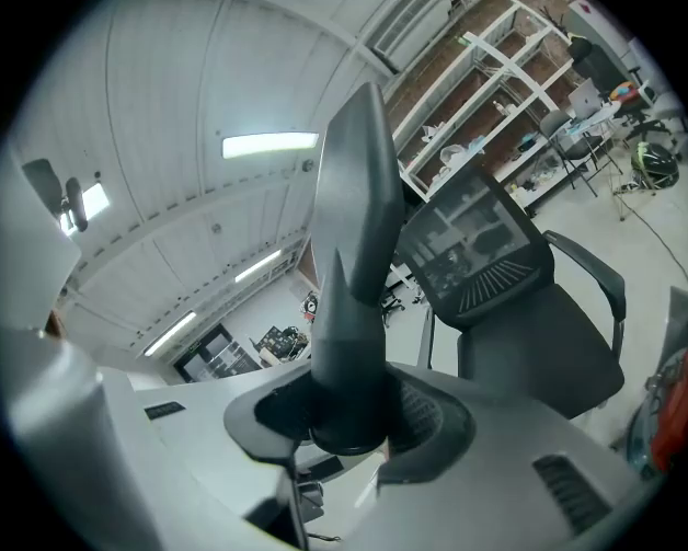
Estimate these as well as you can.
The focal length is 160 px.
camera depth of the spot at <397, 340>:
2050 mm
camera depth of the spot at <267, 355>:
1592 mm
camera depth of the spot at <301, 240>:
5134 mm
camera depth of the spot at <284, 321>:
5186 mm
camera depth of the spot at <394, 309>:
2922 mm
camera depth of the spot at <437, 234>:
613 mm
